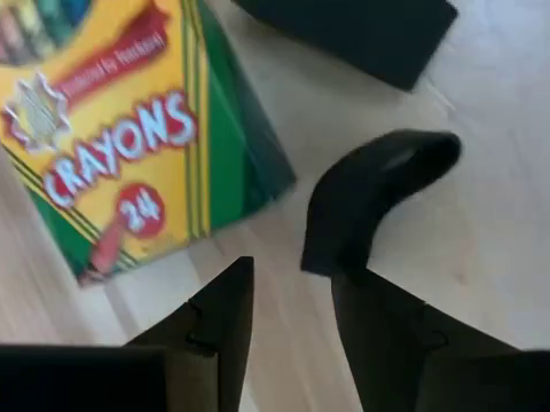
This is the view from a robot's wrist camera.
Query: Need depth of the point at (x=314, y=341) from the camera.
[A] 0.193 m
[B] 0.130 m
Result: [B] 0.130 m
Query: how far between the point at (x=172, y=189) and the small black clip at (x=372, y=195)
[A] 0.037 m
[B] 0.054 m
Result: [B] 0.054 m
Query: Judge whether the small black clip at (x=372, y=195) lies more than 0.06 m away from the camera.
[A] No
[B] Yes
Result: [B] Yes
Query: From the camera, how far is the point at (x=172, y=189)?
[A] 0.099 m
[B] 0.066 m
Result: [A] 0.099 m
Query: Looking at this photo, is the point at (x=135, y=309) or the point at (x=251, y=298) farther from where the picture was taken?
[A] the point at (x=251, y=298)
[B] the point at (x=135, y=309)
Result: [B] the point at (x=135, y=309)
Query: Where along the depth axis is the point at (x=487, y=251), counting from the camera?
[A] 0.223 m
[B] 0.054 m
[C] 0.110 m
Result: [C] 0.110 m
Query: Tell me the distance between the camera and the point at (x=488, y=210).
[A] 0.107 m
[B] 0.064 m
Result: [A] 0.107 m
